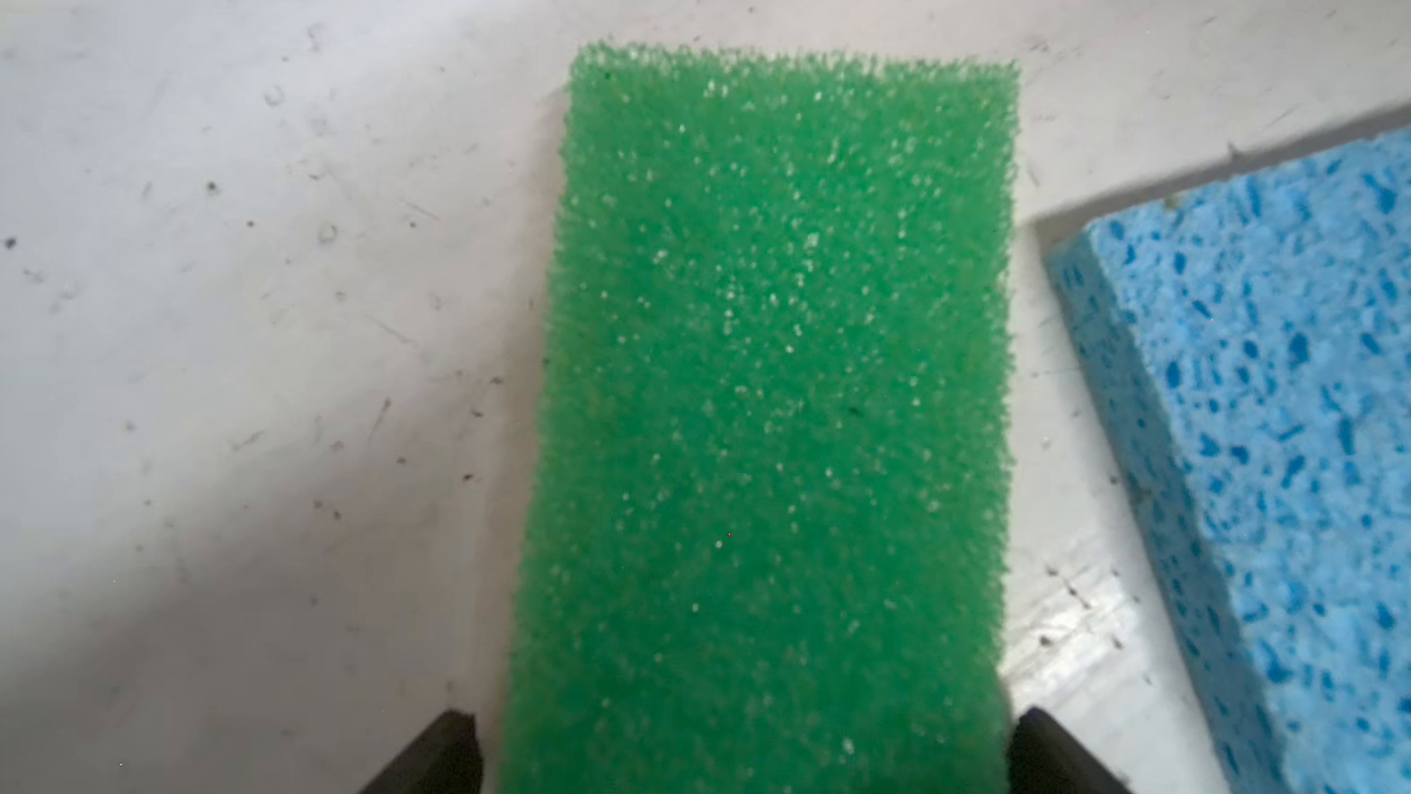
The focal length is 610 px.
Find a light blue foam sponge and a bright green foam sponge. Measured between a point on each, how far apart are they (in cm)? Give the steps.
Light blue foam sponge: pixel (1335, 324), depth ≈ 9.0 cm
Bright green foam sponge: pixel (760, 713), depth ≈ 9.4 cm
Gap in the image plane ≈ 10.2 cm
Depth gap = 9.4 − 9.0 = 0.4 cm
Total distance = √(gap in the image plane² + depth gap²) = √(10.2² + 0.4²) = 10.2 cm
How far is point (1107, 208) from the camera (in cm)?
10.7
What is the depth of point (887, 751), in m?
0.09
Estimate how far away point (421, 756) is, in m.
0.08
